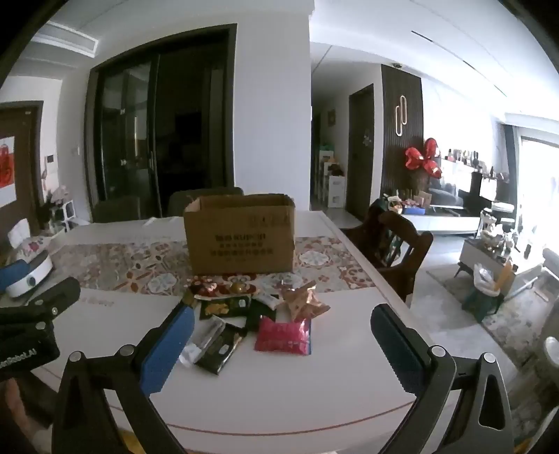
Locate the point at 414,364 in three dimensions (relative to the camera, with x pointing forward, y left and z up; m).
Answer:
(0.060, -0.049, -0.047)

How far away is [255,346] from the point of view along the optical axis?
0.288m

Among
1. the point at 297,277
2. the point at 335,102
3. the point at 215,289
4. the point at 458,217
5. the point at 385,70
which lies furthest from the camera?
the point at 335,102

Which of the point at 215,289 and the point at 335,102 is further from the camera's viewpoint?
the point at 335,102

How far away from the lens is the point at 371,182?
9.141 feet

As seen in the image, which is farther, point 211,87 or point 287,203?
point 211,87

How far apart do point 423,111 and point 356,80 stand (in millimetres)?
1156

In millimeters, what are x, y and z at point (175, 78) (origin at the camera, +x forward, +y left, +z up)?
(1313, 948, 1431)

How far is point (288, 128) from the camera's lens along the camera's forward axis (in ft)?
4.883

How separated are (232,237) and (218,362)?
0.825 ft

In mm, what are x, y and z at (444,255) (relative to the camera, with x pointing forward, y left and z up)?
(2104, -1996, -188)

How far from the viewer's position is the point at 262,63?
1.245 meters

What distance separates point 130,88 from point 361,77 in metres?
3.006

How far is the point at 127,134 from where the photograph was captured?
55.89 inches

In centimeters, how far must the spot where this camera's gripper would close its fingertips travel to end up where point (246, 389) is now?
18.1

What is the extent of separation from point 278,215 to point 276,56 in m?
1.607

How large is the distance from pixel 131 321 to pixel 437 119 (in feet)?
11.902

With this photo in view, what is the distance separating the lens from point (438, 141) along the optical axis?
2.254 metres

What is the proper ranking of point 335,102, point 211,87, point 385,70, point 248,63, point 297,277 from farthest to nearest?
point 335,102, point 385,70, point 211,87, point 248,63, point 297,277

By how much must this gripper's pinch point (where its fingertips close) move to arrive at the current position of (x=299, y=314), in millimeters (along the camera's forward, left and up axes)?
(202, -25, -83)

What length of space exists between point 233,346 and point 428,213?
9.406 ft

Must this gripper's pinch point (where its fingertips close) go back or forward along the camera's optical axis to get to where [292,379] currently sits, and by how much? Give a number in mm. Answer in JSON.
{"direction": "forward", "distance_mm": 108}

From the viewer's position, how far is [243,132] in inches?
57.65

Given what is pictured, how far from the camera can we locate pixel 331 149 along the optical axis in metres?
4.093

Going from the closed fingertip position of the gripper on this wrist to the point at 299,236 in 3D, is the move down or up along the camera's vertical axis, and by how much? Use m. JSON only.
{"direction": "up", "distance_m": 0.050}

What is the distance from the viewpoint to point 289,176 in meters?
1.643

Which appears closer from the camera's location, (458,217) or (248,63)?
(248,63)
